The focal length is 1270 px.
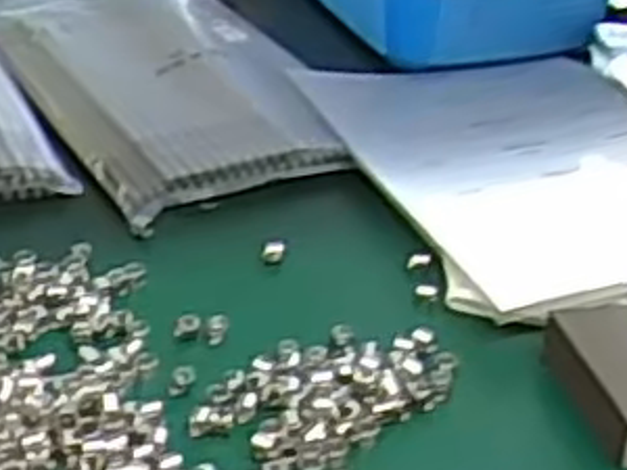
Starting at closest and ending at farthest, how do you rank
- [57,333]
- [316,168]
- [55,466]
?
[55,466], [57,333], [316,168]

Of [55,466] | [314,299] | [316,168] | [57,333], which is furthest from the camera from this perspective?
[316,168]

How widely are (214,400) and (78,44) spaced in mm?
378

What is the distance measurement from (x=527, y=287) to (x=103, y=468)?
23.3 cm

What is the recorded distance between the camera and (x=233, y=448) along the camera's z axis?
52.6 centimetres

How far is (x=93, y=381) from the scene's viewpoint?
546 mm

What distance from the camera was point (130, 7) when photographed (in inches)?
35.50

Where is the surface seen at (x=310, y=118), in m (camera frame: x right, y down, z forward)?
(-0.002, -0.071, 0.775)

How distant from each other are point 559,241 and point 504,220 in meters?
0.04

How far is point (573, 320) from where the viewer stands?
1.942ft

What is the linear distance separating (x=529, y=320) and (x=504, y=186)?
0.444 ft

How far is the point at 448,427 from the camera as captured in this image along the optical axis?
21.77 inches

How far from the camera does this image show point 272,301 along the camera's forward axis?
2.094ft

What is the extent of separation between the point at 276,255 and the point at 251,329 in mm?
56

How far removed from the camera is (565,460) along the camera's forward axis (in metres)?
0.55

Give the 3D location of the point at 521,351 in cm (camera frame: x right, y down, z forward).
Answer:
(9.5, 5.3, 59.7)

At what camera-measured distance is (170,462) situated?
0.51 m

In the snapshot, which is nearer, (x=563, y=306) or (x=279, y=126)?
(x=563, y=306)

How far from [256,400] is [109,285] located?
0.361 feet

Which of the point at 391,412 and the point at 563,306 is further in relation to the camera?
the point at 563,306

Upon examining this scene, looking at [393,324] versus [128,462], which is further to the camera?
[393,324]

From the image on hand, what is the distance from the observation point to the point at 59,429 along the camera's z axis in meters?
0.51

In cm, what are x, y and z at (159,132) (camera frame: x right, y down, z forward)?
(-9.0, -6.0, 74.2)
